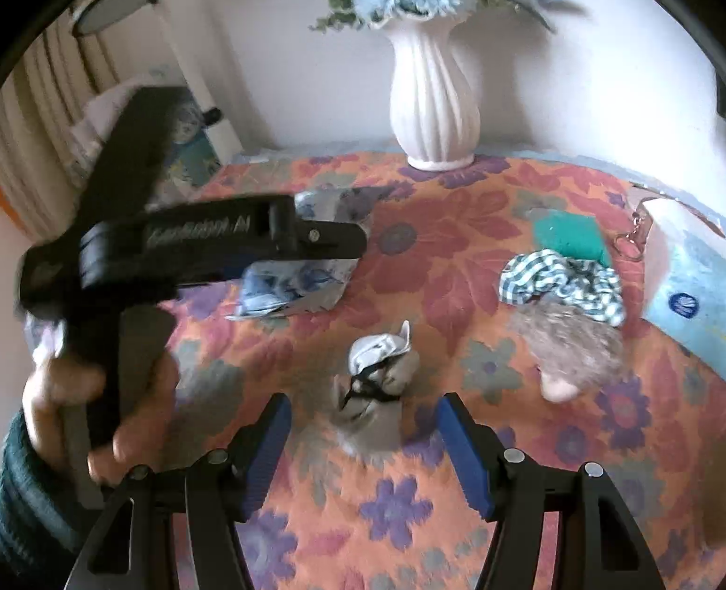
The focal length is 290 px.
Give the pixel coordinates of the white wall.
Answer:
(595, 75)

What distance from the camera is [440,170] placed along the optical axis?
267 millimetres

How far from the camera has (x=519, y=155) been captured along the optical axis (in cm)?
26.3

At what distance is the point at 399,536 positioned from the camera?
0.087 meters

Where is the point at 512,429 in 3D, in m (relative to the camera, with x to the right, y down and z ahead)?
(0.067, 0.058, 0.106)

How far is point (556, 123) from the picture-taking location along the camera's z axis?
259mm

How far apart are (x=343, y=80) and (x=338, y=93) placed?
2.3 centimetres

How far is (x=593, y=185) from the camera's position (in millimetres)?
206

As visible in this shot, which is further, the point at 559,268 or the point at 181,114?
the point at 181,114

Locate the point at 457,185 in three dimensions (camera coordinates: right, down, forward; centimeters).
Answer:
(8.6, -10.1, 24.3)

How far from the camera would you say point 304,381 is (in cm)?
14.9

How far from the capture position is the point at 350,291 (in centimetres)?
18.5

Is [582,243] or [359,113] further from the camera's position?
[359,113]

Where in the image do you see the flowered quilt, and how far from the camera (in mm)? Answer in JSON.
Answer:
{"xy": [453, 254], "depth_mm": 185}

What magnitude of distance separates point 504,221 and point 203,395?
245 millimetres

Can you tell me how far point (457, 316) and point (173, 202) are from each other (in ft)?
1.691

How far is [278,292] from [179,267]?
0.076 meters

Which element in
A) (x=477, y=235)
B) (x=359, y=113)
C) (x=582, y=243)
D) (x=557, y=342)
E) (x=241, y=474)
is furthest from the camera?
(x=359, y=113)

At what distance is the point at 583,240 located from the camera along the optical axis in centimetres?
13.8
